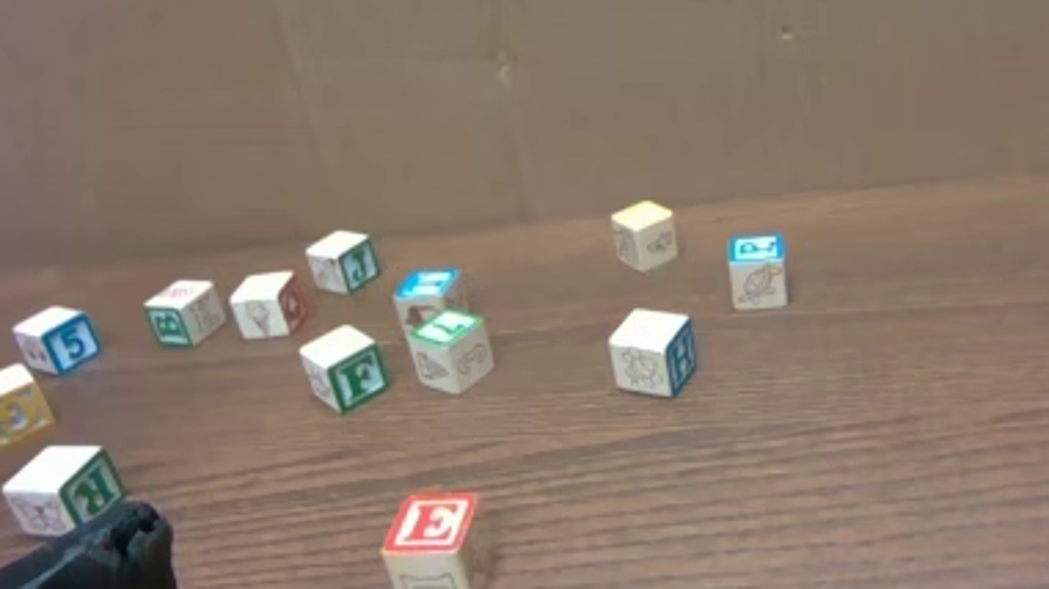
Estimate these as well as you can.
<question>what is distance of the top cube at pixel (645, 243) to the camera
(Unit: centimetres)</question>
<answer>Roughly 54.7 centimetres from the viewpoint.</answer>
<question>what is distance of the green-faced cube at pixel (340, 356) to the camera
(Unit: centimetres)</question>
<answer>Roughly 45.6 centimetres from the viewpoint.</answer>
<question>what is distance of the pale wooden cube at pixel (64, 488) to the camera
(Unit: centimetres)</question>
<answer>Roughly 39.0 centimetres from the viewpoint.</answer>
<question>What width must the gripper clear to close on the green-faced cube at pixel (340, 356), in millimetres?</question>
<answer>roughly 37 millimetres</answer>
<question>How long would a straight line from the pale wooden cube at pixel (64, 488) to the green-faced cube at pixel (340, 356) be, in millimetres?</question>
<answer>Just about 129 millimetres.</answer>
